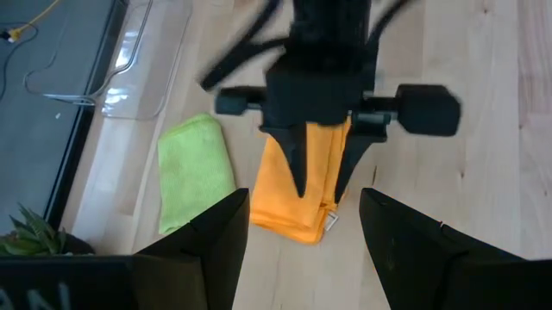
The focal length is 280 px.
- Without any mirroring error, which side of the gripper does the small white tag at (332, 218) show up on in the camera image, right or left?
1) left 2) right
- 2
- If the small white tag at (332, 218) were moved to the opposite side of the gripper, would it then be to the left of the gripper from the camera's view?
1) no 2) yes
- 2
